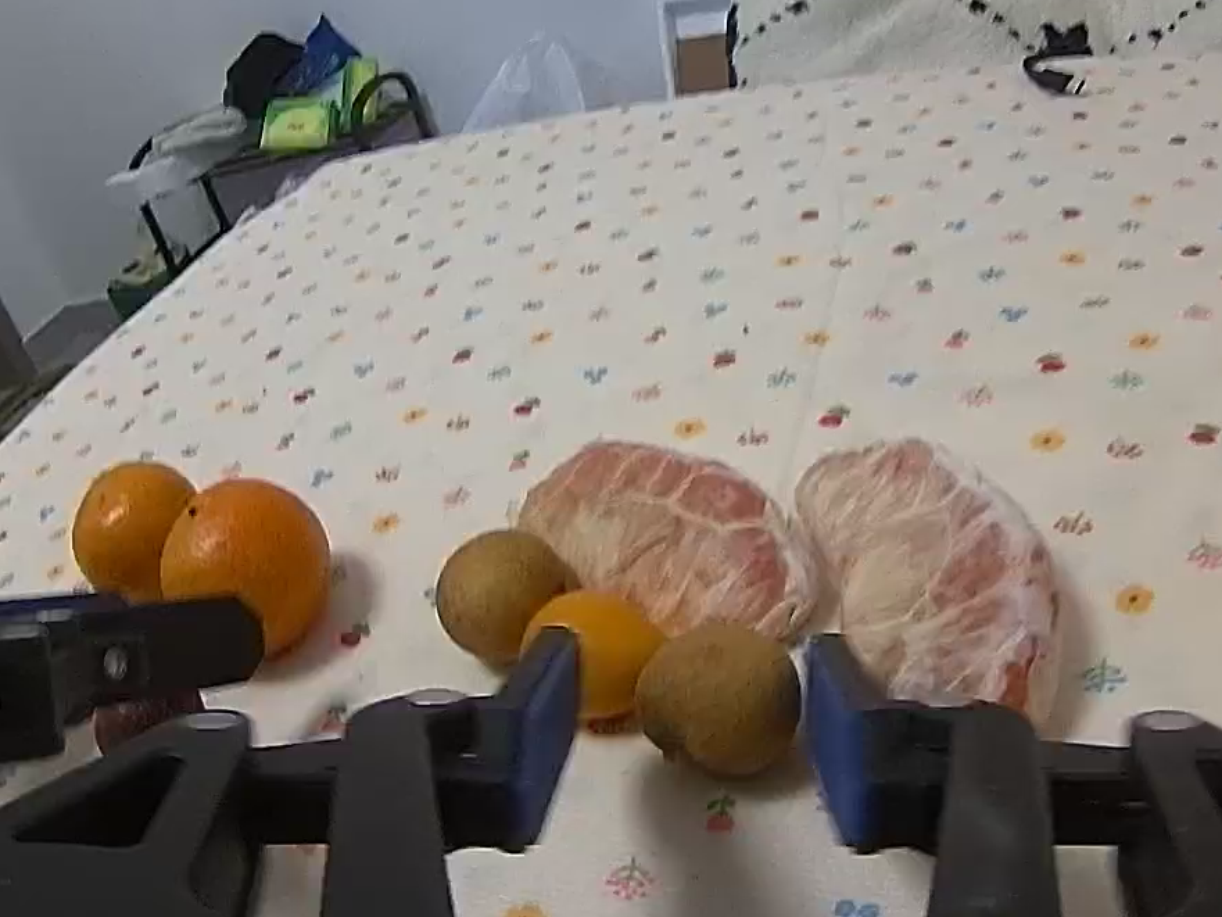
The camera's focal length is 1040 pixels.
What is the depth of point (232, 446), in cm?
30.6
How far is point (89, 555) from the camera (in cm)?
23.0
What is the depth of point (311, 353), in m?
0.345
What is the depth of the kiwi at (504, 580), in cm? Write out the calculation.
Real size ≈ 2.6 cm
Edge pixels: (455, 640), (538, 540)
Size in the image = √((538 - 455)² + (640 - 540)²) = 130 px
Depth = focal length · real size / size in the image = 1040 · 2.6 / 130 = 20.8 cm
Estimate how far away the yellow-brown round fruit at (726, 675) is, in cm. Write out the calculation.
Real size ≈ 2.4 cm
Edge pixels: (697, 765), (743, 627)
Size in the image = √((743 - 697)² + (765 - 627)²) = 145 px
Depth = focal length · real size / size in the image = 1040 · 2.4 / 145 = 17.2 cm
